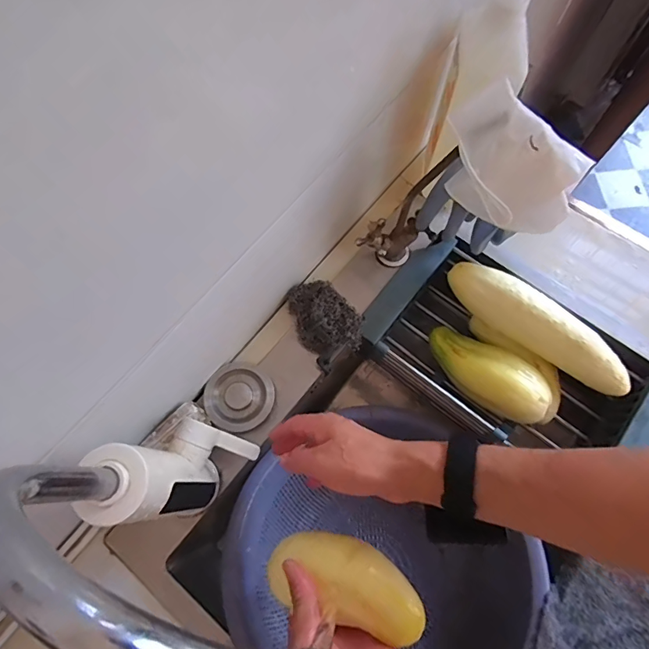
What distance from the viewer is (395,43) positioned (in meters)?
0.503

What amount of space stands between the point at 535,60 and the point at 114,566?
5.743ft

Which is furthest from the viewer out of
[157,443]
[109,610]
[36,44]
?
[36,44]

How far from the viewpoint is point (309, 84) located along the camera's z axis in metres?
0.570

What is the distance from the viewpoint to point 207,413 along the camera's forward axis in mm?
526

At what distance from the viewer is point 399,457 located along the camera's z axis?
14.64 inches

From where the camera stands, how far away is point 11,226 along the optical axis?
1.929ft

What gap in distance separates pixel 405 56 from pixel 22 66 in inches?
18.66

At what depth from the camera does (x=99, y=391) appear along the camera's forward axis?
631 mm

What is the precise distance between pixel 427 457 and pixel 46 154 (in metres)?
0.609

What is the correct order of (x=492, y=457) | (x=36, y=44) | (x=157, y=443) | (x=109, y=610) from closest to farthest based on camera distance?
(x=109, y=610) < (x=492, y=457) < (x=157, y=443) < (x=36, y=44)

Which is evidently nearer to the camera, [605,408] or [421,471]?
[421,471]

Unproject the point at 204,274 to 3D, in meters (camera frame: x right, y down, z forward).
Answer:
(-0.175, -0.073, 0.654)

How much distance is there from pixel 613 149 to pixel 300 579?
1.704 metres

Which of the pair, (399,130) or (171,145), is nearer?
(399,130)

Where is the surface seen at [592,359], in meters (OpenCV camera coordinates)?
(0.319, 0.042, 0.531)

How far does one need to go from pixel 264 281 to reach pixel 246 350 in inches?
5.29

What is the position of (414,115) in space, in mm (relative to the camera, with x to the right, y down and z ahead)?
(113, -262, 559)

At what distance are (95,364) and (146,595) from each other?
304 millimetres

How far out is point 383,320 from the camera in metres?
0.619

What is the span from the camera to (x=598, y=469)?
12.63 inches

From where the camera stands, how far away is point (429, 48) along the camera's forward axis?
504 mm

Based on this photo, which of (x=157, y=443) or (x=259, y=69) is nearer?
(x=157, y=443)
